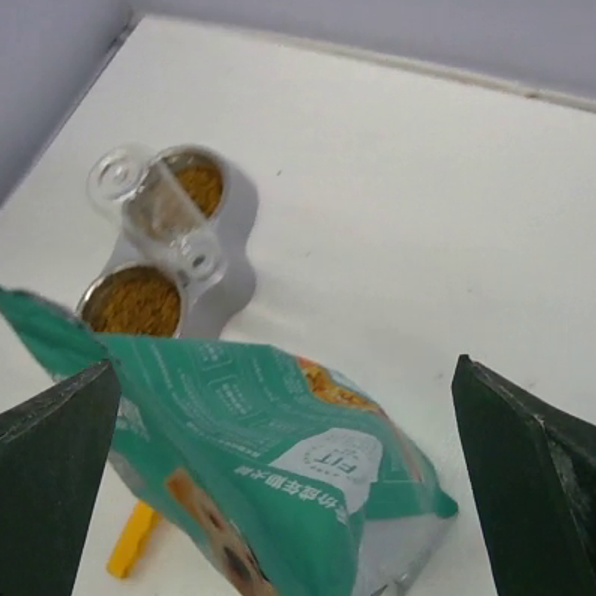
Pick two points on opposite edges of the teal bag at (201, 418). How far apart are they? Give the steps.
Physical size ≈ 12.5 cm
Endpoints: (133, 491), (269, 347)
Apparent size = sqrt((269 - 133)^2 + (491 - 347)^2) = 198 px
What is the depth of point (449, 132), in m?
0.681
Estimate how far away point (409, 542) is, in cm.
37.9
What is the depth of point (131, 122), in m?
0.808
